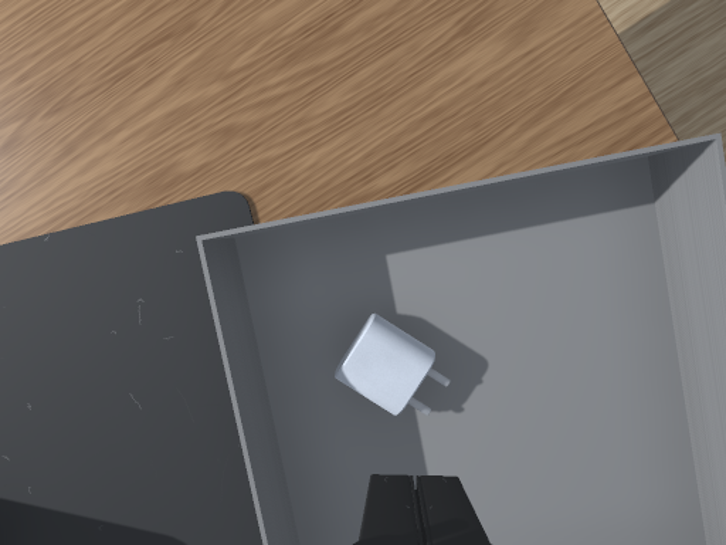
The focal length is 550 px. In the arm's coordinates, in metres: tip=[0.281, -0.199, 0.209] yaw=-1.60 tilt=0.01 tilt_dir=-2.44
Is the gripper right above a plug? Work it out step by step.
Plug: pixel (387, 366)
Where the gripper would land: (391, 365)
Error right in the picture ≈ -0.002 m
Error up in the picture ≈ -0.001 m
Picture right, in the arm's axes = (cos(yaw), sin(yaw)) = (cos(-1.60), sin(-1.60)) = (-0.029, -1.000)
Picture up, in the arm's axes = (-sin(yaw), cos(yaw)) = (1.000, -0.029)
Move = error right × picture right + error up × picture up = -0.002 × (-0.029, -1.000) + (-0.001) × (1.000, -0.029) = (-0.001, 0.002) m
New position = tip + move = (0.281, -0.199) + (-0.001, 0.002) = (0.280, -0.197) m
Length of the move = √((-0.001)² + 0.002²) = 0.002 m
Lined up (within 0.02 m)? 0.002 < 0.02, so yes
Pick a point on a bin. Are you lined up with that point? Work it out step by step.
Bin: pixel (523, 342)
Where the gripper would land: (391, 365)
Error right in the picture ≈ 0.075 m
Error up in the picture ≈ 0.008 m
Picture right, in the arm's axes = (cos(yaw), sin(yaw)) = (cos(-1.60), sin(-1.60)) = (-0.029, -1.000)
Picture up, in the arm's axes = (-sin(yaw), cos(yaw)) = (1.000, -0.029)
Move = error right × picture right + error up × picture up = 0.075 × (-0.029, -1.000) + 0.008 × (1.000, -0.029) = (0.006, -0.075) m
New position = tip + move = (0.281, -0.199) + (0.006, -0.075) = (0.287, -0.274) m
Length of the move = √(0.006² + (-0.075)²) = 0.075 m
Lined up (within 0.02 m)? 0.075 ≥ 0.02, so no
